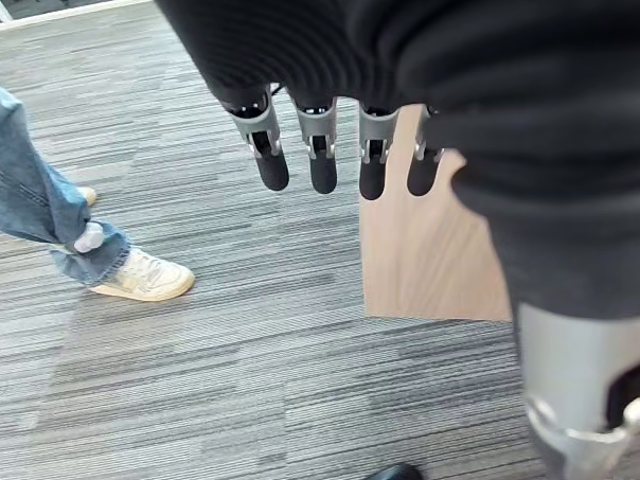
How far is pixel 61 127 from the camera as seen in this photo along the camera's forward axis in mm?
1171

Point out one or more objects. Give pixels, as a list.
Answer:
- white shoe (145, 274)

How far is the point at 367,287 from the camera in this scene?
0.487m

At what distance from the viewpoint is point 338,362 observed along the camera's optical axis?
1.818ft

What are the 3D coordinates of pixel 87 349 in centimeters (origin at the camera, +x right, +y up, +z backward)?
(-44.4, -21.0, -64.3)

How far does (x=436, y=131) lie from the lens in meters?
0.065

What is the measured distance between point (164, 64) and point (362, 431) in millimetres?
1491

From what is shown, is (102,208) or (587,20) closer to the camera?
(587,20)

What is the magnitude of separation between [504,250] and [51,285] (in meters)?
0.941

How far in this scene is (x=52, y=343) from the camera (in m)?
0.660

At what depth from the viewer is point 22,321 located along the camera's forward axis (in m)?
0.701

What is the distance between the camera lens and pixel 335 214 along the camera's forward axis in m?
0.782

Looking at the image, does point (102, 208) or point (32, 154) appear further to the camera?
point (102, 208)

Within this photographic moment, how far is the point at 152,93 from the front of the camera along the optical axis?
1.235m

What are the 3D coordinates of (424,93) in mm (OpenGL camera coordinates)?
(20, 28, -64)

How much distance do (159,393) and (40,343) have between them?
0.968 feet

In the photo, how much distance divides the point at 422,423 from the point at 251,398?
0.273m

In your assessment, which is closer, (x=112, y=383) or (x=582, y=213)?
(x=582, y=213)
